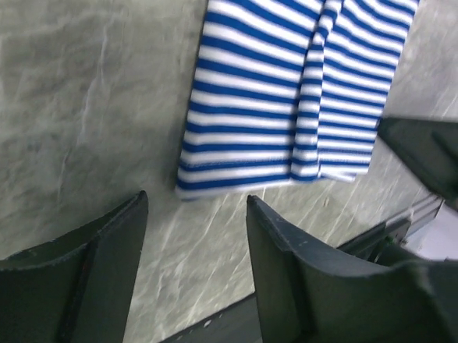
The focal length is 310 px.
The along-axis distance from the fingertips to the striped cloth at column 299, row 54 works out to 0.074 m.
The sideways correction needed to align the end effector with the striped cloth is 0.056 m right.
